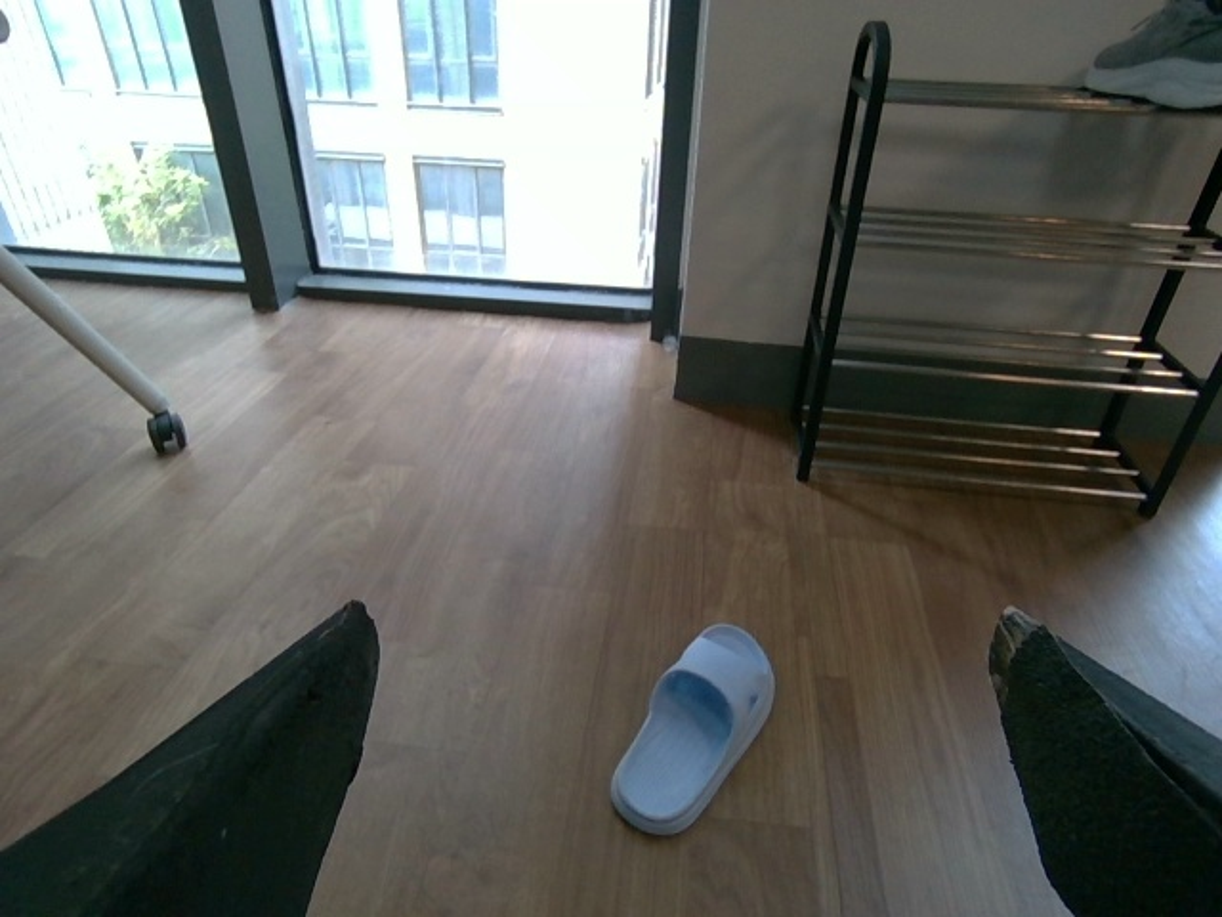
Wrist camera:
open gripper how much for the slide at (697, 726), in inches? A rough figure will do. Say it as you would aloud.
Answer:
Four inches.
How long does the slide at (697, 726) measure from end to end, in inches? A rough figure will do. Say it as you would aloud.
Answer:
Eight inches.
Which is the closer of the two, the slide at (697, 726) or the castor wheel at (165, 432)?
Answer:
The slide.
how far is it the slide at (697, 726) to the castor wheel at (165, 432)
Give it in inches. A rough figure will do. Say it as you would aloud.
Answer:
Thirty-five inches.
